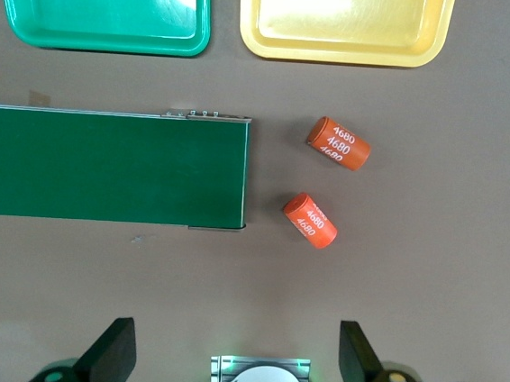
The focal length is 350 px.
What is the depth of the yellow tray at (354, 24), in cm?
44.6
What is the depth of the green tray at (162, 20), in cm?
43.9
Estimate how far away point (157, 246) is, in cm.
58.9
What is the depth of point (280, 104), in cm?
50.1
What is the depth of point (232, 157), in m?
0.464
